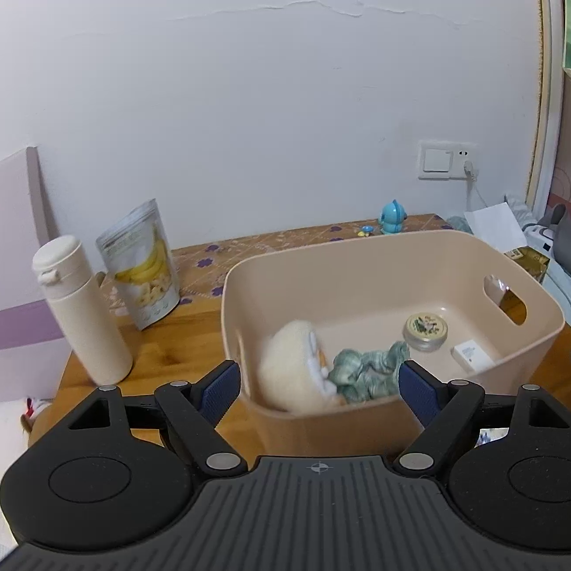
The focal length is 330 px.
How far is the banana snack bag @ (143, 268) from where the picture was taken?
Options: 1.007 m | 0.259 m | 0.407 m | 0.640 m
0.407 m
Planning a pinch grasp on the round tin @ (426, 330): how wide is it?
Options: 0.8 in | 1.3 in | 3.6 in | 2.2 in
2.2 in
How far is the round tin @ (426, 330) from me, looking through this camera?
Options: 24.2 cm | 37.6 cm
37.6 cm
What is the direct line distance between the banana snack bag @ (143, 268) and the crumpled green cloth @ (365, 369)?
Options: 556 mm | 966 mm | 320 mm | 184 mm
320 mm
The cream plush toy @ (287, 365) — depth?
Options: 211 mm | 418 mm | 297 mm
297 mm
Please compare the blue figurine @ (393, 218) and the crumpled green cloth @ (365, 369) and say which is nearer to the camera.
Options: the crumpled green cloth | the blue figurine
the crumpled green cloth
